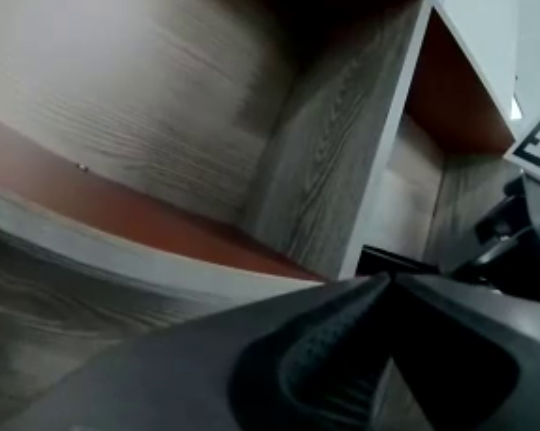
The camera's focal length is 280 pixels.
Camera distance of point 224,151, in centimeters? Roughly 23.9 cm
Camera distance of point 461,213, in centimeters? Roughly 36.3 cm
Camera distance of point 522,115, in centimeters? Roughly 167.1 cm
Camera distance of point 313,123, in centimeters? Roughly 19.9 cm
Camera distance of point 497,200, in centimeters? Roughly 31.6 cm
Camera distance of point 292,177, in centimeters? Roughly 20.0 cm
